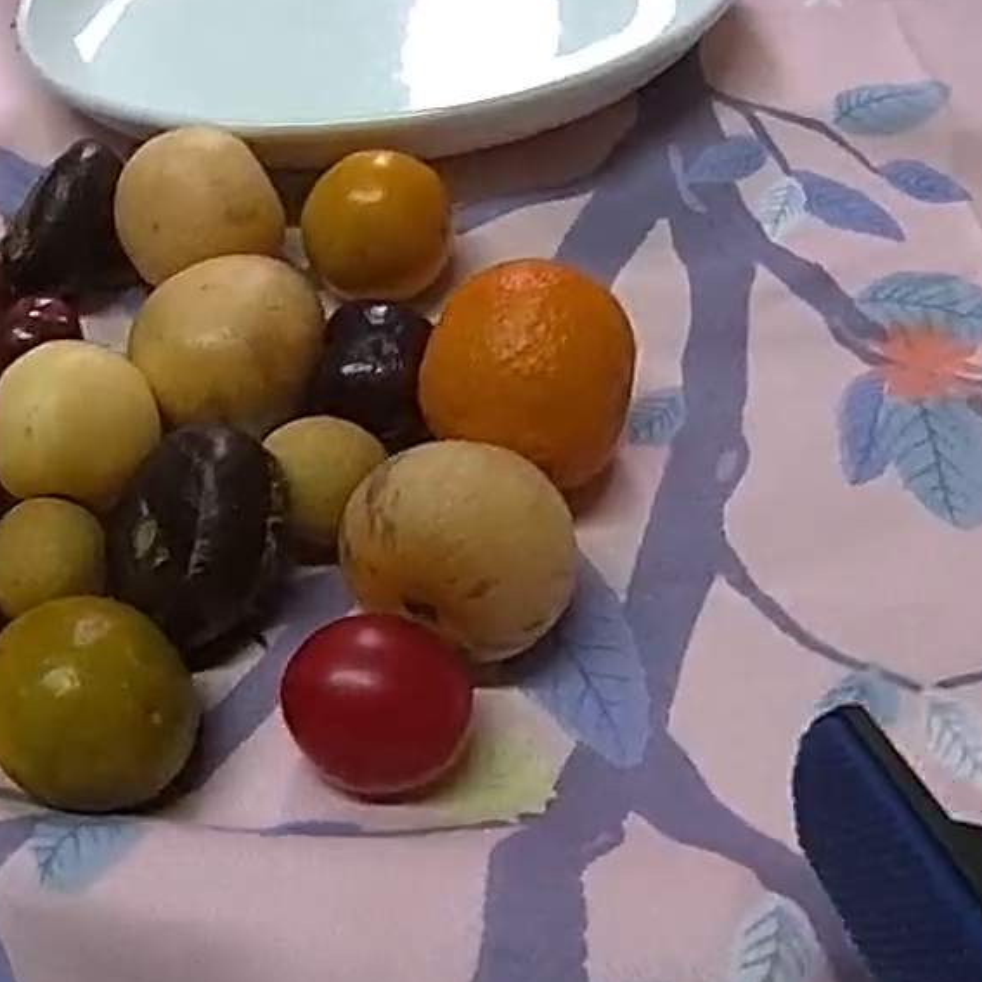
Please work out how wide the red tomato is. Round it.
3 centimetres
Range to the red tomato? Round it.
17 centimetres
